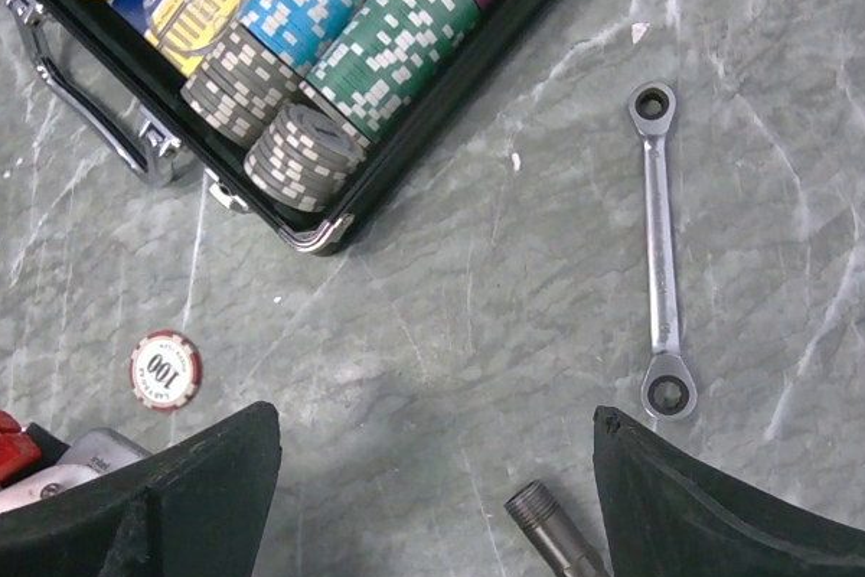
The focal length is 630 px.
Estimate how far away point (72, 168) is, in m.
0.330
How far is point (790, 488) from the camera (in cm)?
25.0
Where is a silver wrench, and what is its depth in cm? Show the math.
Pixel: (659, 256)
Endpoints: (657, 82), (669, 420)
Size in pixels = sqrt((669 - 657)^2 + (420 - 82)^2) = 338 px
Physical size ≈ 13.9 cm
Depth = focal length * physical size / size in pixels = 630 * 13.9 / 338 = 25.9 cm
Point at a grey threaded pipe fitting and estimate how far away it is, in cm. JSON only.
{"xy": [570, 566], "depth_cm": 25.2}
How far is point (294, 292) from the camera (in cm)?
30.0
